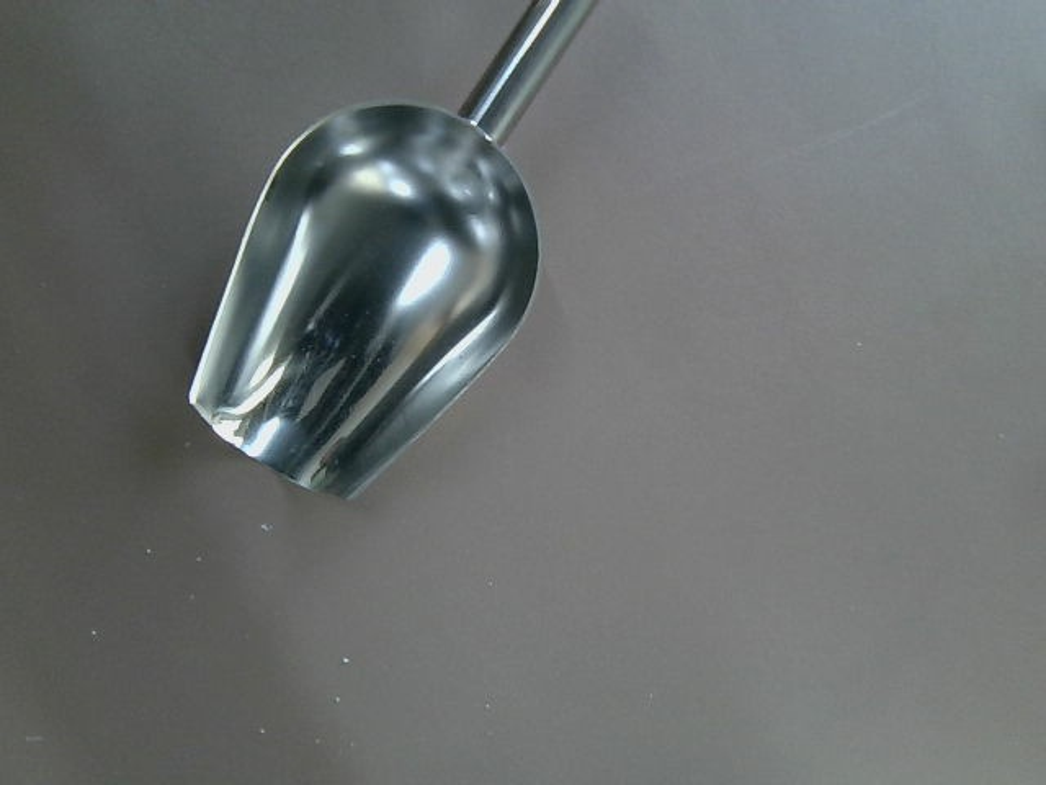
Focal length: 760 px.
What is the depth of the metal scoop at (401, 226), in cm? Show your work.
Actual size ~ 9.5 cm
Endpoints: (268, 179), (536, 274)
Size in pixels = sqrt((536 - 268)**2 + (274 - 179)**2) = 284 px
Depth = focal length * actual size / size in pixels = 760 * 9.5 / 284 = 25.4 cm
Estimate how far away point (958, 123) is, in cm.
32.6
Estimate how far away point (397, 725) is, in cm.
30.7
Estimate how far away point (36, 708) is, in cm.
28.7
